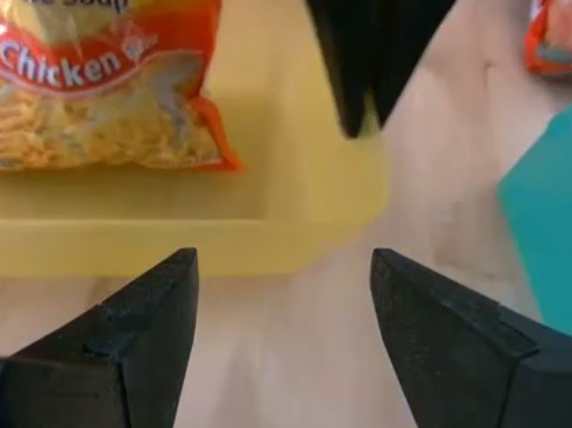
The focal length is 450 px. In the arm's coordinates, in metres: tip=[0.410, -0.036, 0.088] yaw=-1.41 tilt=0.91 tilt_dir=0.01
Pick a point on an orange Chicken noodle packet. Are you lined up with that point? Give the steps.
Orange Chicken noodle packet: pixel (69, 61)
Going straight down, the gripper lands at: (229, 345)
Offset right in the picture ≈ -0.069 m
Offset up in the picture ≈ 0.081 m
Picture right, in the arm's axes = (cos(yaw), sin(yaw)) = (cos(-1.41), sin(-1.41)) = (0.160, -0.987)
Picture up, in the arm's axes = (-sin(yaw), cos(yaw)) = (0.987, 0.160)
Move = offset right · picture right + offset up · picture up = -0.069 · (0.160, -0.987) + 0.081 · (0.987, 0.160) = (0.069, 0.081) m
Target = tip + move = (0.410, -0.036) + (0.069, 0.081) = (0.479, 0.045) m
Length of the move = √(0.069² + 0.081²) = 0.106 m
Lined up (within 0.02 m)? 0.106 ≥ 0.02, so no
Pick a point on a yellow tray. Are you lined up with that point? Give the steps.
Yellow tray: pixel (282, 144)
Going straight down, the gripper lands at: (229, 345)
Offset right in the picture ≈ 0.026 m
Offset up in the picture ≈ 0.103 m
Picture right, in the arm's axes = (cos(yaw), sin(yaw)) = (cos(-1.41), sin(-1.41)) = (0.160, -0.987)
Picture up, in the arm's axes = (-sin(yaw), cos(yaw)) = (0.987, 0.160)
Move = offset right · picture right + offset up · picture up = 0.026 · (0.160, -0.987) + 0.103 · (0.987, 0.160) = (0.106, -0.009) m
Target = tip + move = (0.410, -0.036) + (0.106, -0.009) = (0.516, -0.045) m
Length of the move = √(0.106² + (-0.009)²) = 0.106 m
Lined up (within 0.02 m)? 0.106 ≥ 0.02, so no
